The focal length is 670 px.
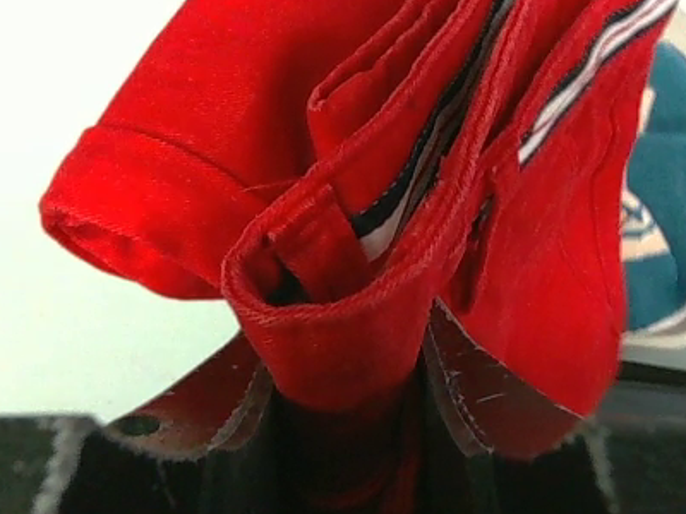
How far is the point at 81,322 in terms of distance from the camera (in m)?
0.43

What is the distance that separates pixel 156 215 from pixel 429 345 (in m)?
0.05

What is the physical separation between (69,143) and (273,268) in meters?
0.41

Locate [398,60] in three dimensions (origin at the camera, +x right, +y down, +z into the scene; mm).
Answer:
(9, -31, 103)

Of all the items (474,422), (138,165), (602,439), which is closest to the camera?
(602,439)

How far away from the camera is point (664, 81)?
0.42 metres

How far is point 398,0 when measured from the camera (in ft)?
0.38

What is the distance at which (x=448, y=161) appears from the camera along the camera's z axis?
3.93 inches

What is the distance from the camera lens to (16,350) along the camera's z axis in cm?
42.5

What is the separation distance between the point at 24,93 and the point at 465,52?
421 mm

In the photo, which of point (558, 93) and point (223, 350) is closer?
point (223, 350)

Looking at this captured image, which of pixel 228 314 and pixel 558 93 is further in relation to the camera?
pixel 228 314

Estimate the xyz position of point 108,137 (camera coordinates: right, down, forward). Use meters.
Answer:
(-0.035, -0.018, 0.101)

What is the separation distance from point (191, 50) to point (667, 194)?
36.5cm

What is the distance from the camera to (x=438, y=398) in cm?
8.8

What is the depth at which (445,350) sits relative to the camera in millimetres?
105

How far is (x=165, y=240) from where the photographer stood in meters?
0.10

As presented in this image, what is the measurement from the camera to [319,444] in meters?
0.09

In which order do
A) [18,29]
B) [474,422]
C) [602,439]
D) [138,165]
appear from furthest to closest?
[18,29] → [138,165] → [474,422] → [602,439]

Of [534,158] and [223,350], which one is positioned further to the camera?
[534,158]

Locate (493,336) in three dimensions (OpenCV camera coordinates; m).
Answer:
(0.034, 0.018, 0.152)

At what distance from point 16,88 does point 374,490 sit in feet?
1.45
